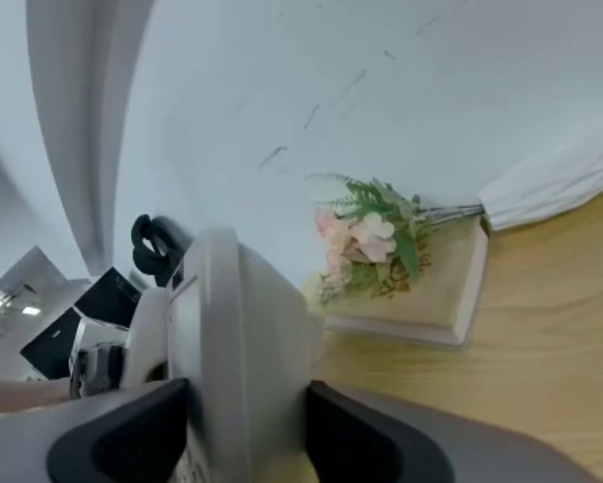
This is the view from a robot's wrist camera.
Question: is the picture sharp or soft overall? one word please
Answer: soft

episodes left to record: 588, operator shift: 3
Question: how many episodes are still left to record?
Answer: 588 episodes

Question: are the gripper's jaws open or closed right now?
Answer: open, around a white object

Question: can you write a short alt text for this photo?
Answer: a gripper's view of a wooden surface with pink flowers and a white object near a scuffed pale wall.

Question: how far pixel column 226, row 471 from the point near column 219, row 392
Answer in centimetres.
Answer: About 3.0 centimetres

